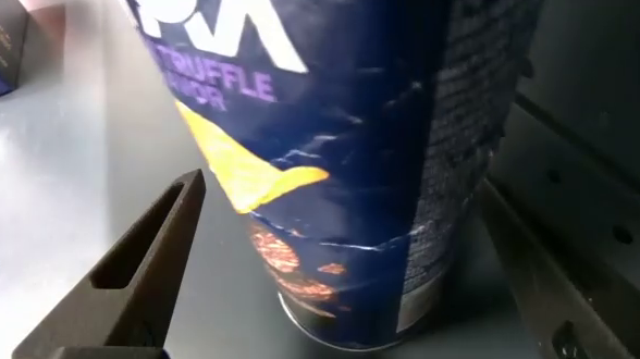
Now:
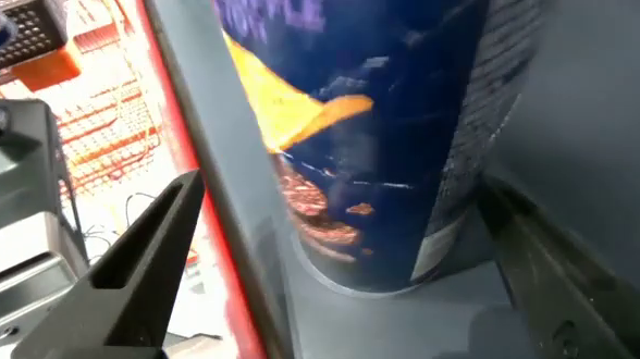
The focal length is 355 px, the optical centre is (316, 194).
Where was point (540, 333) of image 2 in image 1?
on the gripper
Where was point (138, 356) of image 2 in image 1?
on the gripper
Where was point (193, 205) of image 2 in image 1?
on the gripper
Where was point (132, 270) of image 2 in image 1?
on the gripper
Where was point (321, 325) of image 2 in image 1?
out of view
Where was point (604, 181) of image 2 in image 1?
out of view
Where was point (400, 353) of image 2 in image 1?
out of view
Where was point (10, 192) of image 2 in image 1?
out of view
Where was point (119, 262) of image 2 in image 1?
on the gripper
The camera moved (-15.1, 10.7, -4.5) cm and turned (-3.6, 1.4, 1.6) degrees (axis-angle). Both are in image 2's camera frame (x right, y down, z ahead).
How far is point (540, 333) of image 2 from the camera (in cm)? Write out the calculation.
In image 1: it moves with the camera, so can't triangulate
Depth ~ 8.6 cm
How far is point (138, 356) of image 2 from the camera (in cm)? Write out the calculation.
In image 1: it moves with the camera, so can't triangulate
Depth ~ 6.0 cm
